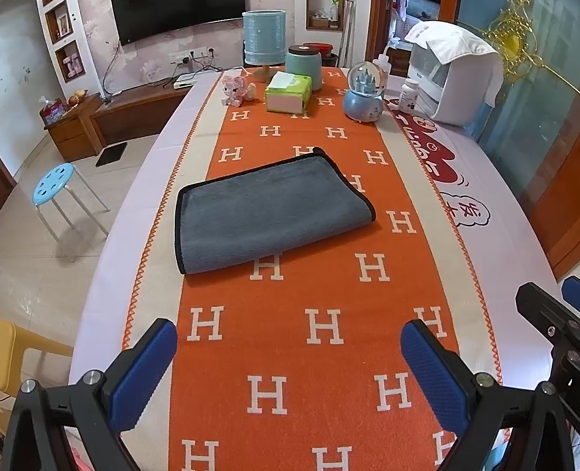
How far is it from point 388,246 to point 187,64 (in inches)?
91.22

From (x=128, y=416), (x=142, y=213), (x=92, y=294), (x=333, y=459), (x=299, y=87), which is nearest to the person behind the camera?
(x=128, y=416)

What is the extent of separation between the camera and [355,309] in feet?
1.081

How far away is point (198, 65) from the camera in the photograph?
1.853 metres

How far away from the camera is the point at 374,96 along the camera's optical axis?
0.561 meters

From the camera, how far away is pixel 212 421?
242 mm

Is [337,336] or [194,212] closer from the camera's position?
[337,336]

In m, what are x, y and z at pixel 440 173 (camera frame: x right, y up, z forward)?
(0.327, 0.137, 0.507)

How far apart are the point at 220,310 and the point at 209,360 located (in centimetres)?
6.8

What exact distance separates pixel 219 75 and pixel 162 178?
60.8 centimetres

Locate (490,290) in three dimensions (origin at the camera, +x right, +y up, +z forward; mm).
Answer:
(327, -85, 338)

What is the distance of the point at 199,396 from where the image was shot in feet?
0.850

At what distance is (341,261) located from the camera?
0.374 meters

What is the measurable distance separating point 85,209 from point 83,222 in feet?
1.312

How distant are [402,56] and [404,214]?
159.7cm

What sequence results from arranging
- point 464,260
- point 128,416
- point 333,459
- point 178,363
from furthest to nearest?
1. point 464,260
2. point 178,363
3. point 333,459
4. point 128,416

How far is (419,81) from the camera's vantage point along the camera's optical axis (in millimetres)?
639

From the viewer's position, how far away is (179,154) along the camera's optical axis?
53.8 cm

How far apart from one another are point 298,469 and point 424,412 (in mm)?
163

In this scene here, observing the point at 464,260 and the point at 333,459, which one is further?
the point at 464,260

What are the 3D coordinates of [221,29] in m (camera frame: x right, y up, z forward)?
(-0.536, 1.663, 1.624)

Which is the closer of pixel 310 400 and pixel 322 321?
pixel 310 400

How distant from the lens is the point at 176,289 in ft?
1.130
